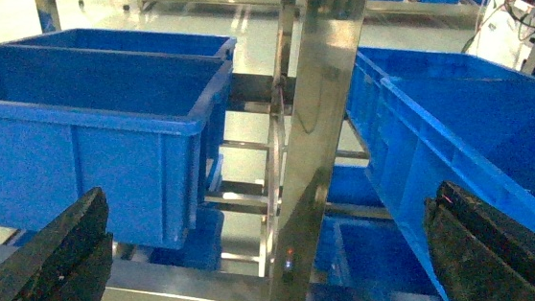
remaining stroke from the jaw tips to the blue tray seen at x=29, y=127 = 28 centimeters
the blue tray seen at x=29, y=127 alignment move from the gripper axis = 23 centimeters to the left and 16 centimeters down
